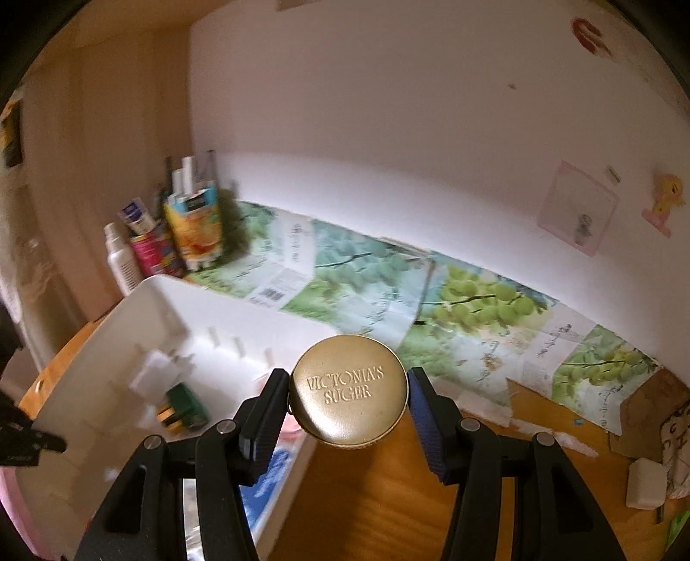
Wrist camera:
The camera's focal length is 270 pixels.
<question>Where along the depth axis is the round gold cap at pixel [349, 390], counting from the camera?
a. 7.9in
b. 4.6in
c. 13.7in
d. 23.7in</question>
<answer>b</answer>
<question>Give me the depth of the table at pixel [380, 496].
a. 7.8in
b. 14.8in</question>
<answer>a</answer>
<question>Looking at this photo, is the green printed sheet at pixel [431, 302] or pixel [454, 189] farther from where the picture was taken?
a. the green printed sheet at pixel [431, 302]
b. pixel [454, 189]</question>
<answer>a</answer>
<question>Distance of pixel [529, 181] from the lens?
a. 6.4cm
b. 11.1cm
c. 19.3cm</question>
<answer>c</answer>
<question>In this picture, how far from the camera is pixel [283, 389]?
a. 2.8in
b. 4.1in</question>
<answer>b</answer>
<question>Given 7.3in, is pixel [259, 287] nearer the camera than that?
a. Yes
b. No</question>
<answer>b</answer>
